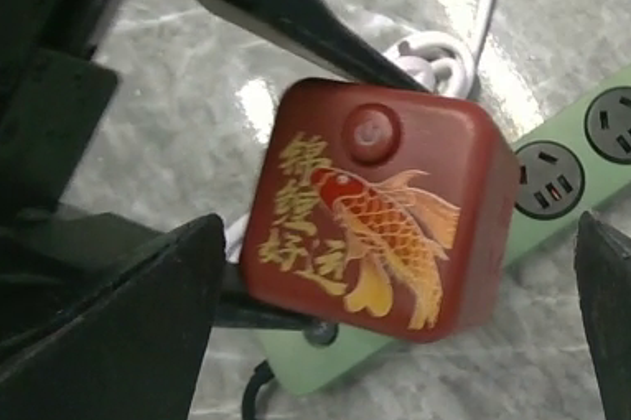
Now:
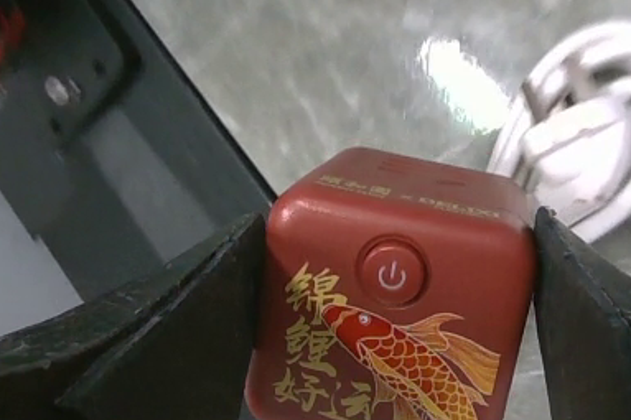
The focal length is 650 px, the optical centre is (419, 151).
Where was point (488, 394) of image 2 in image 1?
moved
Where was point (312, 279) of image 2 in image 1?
moved
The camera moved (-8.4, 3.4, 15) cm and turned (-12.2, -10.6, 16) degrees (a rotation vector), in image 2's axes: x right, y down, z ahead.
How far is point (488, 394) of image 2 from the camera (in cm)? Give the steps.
In image 1: it moved, so can't triangulate
Depth by eye ≈ 12.7 cm
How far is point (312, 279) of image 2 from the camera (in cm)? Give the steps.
In image 1: it moved, so can't triangulate
Depth by eye ≈ 12.9 cm
